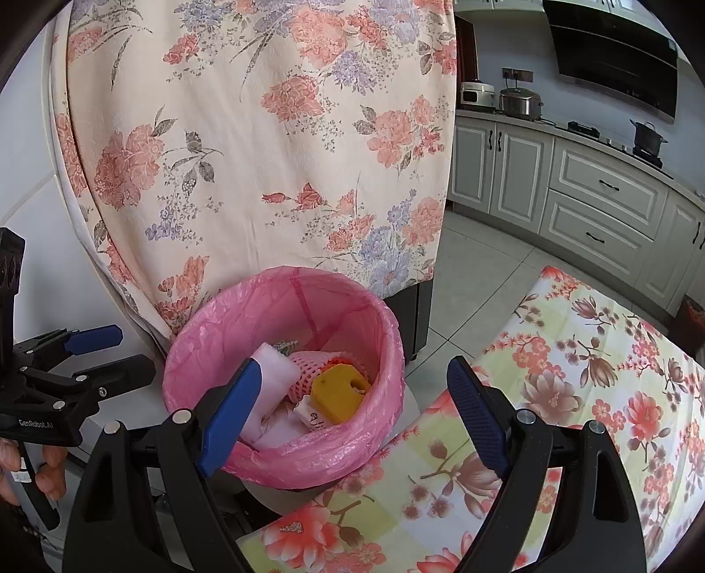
Q1. Which of the crumpled wrapper at (x=313, y=417) or the tiled floor at (x=476, y=273) is the shorter distance from the camera?
A1. The crumpled wrapper.

Q2. How much distance separates the camera from the floral tablecloth at (x=573, y=375) (m)?
A2. 0.235 metres.

Q3. Check the photo: how much farther is the floral cloth at (x=264, y=132) than the yellow sponge at (x=336, y=394) (m)?
A3. 0.056 metres.

Q4. farther from camera: the spot at pixel (x=310, y=111) or the spot at pixel (x=346, y=423)?
A4. The spot at pixel (x=310, y=111).

